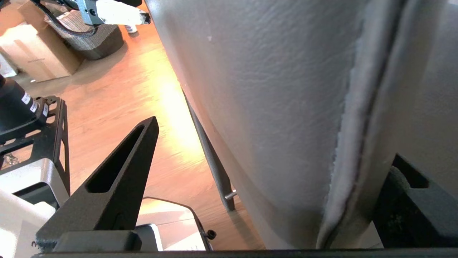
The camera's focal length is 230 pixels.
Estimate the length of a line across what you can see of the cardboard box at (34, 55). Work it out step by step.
Actual size ≈ 36.1 cm
Edge pixels: (21, 68), (58, 35)
Size in the image = √((58 − 21)² + (68 − 35)²) = 50 px
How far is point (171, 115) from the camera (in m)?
1.145
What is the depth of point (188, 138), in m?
1.021
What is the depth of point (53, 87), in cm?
161.0
